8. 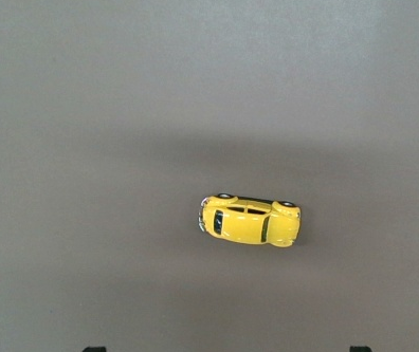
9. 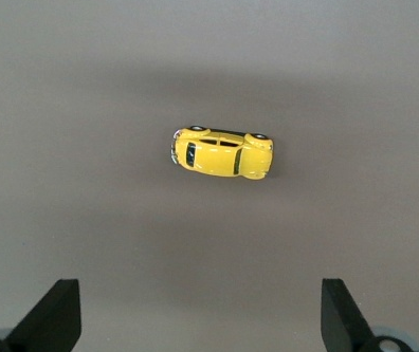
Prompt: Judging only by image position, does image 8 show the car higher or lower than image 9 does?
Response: lower

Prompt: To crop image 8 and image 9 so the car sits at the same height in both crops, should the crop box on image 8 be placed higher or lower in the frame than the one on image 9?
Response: lower

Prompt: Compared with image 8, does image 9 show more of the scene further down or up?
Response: down

